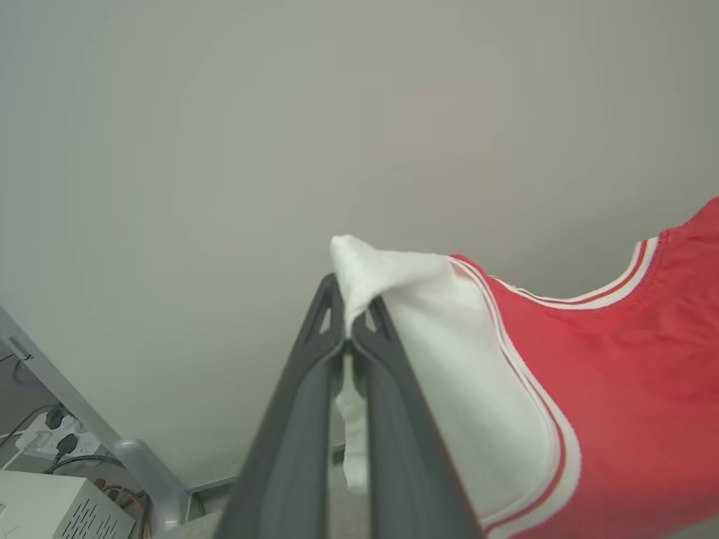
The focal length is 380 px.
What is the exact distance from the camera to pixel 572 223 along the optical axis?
478 millimetres

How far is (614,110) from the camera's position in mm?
404

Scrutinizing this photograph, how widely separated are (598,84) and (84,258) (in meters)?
0.526

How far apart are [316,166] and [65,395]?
392 mm

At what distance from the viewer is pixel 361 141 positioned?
0.344m

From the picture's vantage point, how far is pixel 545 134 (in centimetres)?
39.6

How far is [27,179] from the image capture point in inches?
11.04

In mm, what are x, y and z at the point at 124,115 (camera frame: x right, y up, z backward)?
(-183, 121, -277)

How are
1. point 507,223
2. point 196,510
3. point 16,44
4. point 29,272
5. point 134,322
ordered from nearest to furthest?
point 16,44
point 29,272
point 134,322
point 507,223
point 196,510

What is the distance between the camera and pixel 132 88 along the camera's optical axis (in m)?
0.269

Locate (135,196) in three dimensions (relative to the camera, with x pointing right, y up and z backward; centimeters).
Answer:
(-19.5, 6.4, -31.3)

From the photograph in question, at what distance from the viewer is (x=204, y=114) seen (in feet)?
0.964

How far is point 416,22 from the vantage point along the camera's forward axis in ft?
0.990

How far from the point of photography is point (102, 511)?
52.1cm

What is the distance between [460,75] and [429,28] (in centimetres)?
5.1

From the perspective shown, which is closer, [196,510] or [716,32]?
[716,32]

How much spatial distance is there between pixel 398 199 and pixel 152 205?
9.21 inches

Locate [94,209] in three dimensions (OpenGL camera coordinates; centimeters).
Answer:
(-23.1, 5.3, -30.9)

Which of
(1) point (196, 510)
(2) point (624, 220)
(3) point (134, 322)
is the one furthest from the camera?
(1) point (196, 510)

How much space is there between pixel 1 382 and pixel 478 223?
119.0cm

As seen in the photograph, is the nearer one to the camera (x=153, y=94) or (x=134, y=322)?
(x=153, y=94)

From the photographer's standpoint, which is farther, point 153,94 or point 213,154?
point 213,154

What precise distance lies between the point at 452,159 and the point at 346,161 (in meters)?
0.109
